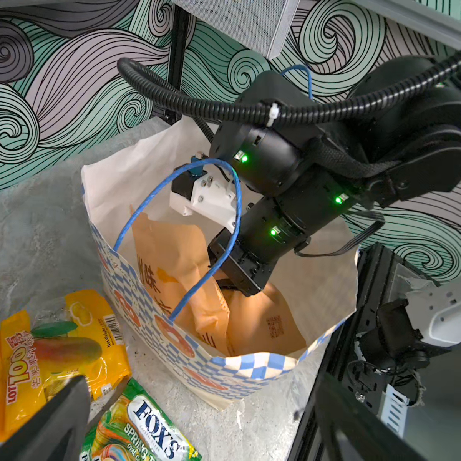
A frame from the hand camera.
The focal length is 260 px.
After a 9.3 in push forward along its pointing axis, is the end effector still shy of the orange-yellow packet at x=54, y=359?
no
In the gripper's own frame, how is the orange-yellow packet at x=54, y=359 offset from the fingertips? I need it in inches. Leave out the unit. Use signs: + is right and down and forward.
[-7.4, 7.6, 6.8]
